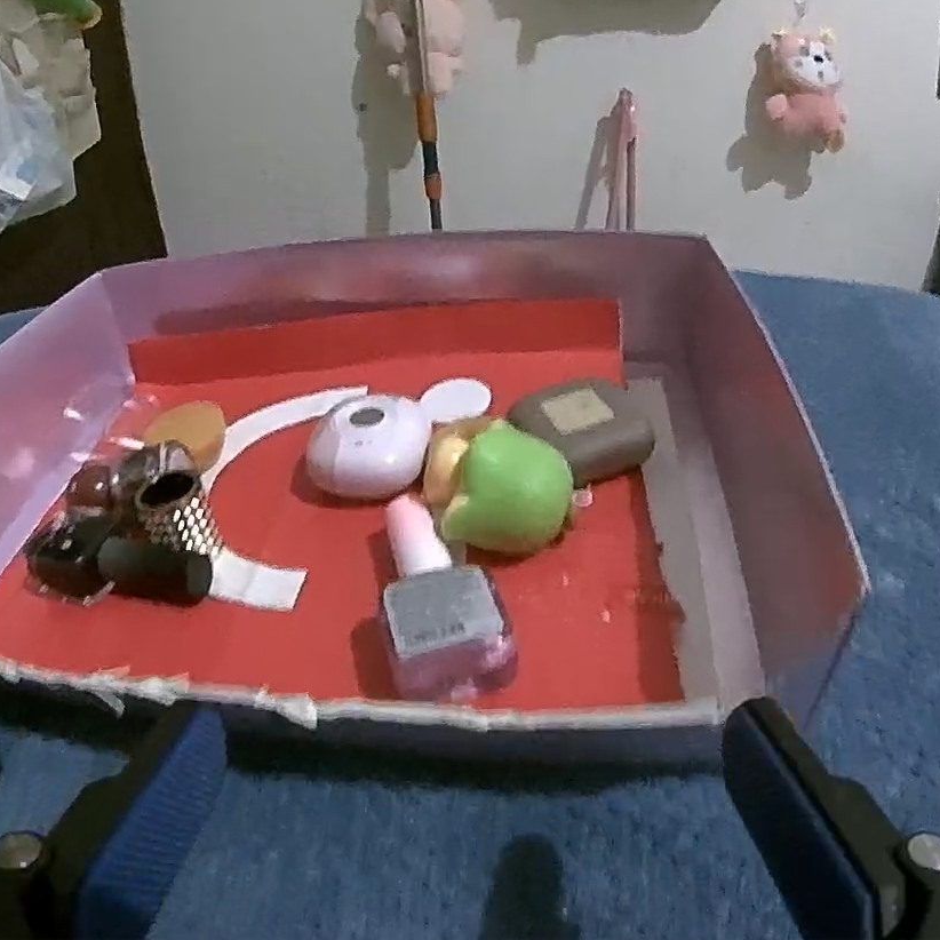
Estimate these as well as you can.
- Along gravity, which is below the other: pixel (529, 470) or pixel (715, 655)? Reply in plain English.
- Pixel (715, 655) is lower.
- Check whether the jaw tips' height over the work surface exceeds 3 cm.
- Yes.
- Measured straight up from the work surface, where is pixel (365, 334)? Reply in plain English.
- Its height is 2 cm.
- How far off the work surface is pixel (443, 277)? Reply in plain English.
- Its height is 4 cm.
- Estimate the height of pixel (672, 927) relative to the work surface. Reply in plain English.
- Its height is 0 cm.
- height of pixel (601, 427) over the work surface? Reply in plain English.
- It's 2 cm up.
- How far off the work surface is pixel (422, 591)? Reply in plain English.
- Its height is 2 cm.
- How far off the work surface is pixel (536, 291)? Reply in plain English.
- It's 4 cm up.
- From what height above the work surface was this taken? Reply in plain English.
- The camera is at 16 cm.
